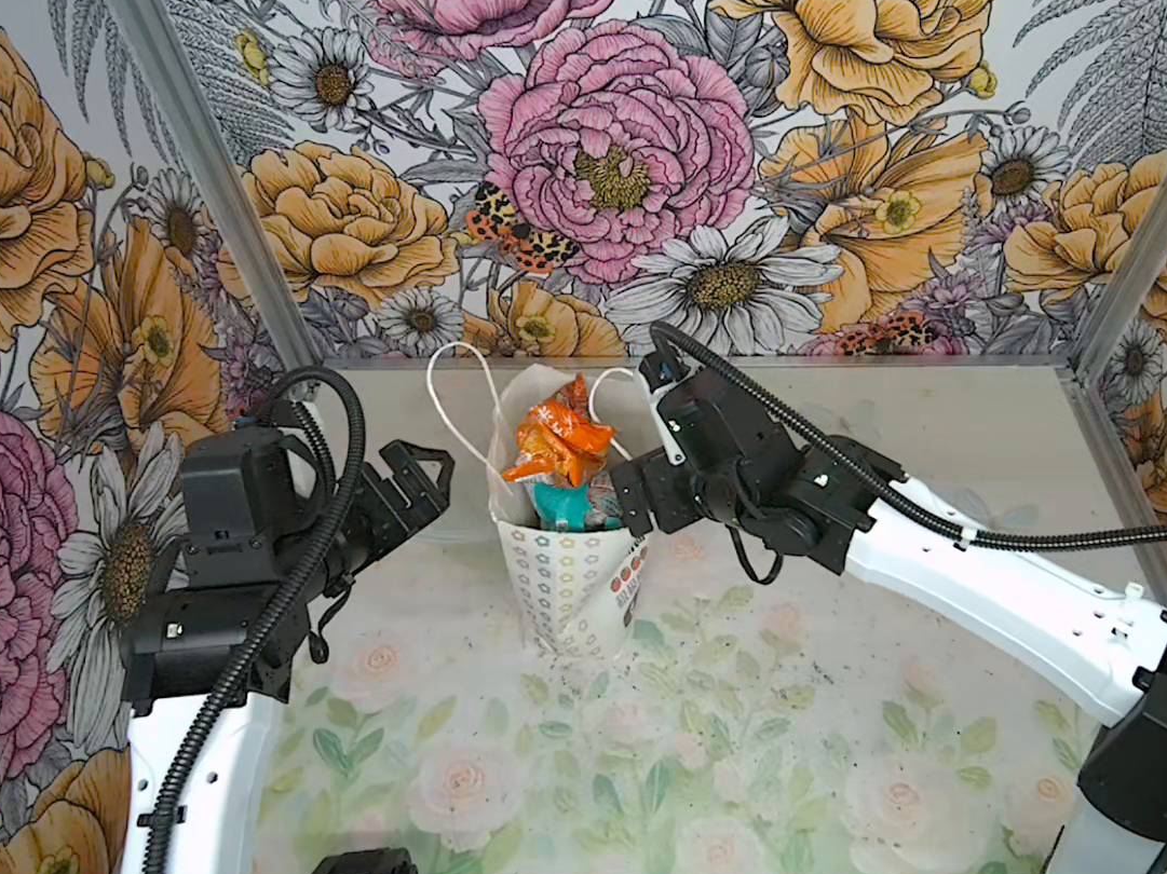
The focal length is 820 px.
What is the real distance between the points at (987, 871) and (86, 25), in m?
1.206
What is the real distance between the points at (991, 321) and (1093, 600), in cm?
83.5
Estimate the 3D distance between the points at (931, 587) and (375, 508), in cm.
39.2
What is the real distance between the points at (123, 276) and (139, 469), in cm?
20.5
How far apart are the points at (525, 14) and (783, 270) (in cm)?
46.8
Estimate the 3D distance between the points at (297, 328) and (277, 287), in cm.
7.5
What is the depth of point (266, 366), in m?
1.176
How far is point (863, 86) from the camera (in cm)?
95.3
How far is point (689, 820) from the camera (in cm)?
82.6
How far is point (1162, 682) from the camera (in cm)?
44.1
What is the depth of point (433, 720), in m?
0.894
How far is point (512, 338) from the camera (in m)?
1.250
